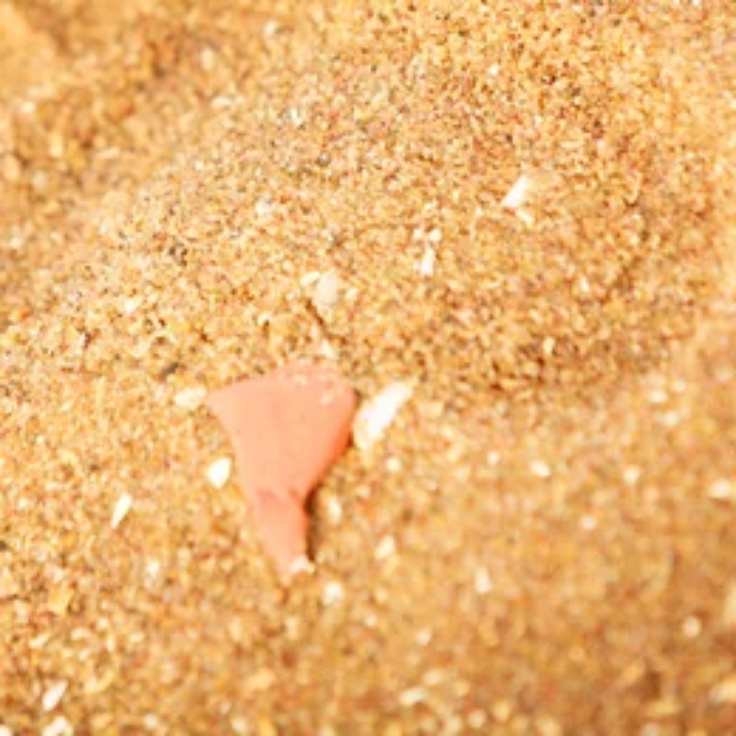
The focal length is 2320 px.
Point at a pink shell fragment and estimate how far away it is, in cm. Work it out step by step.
Position in the image: (284, 448)
Edge pixels: (278, 573), (292, 366)
Apparent size = sqrt((292 - 278)^2 + (573 - 366)^2) = 207 px
Physical size ≈ 2.6 cm
Distance from the camera = focal length * physical size / apparent size = 2320 * 2.6 / 207 = 29.1 cm
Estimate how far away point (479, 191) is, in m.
0.305
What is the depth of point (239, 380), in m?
0.298
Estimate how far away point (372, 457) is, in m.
0.290
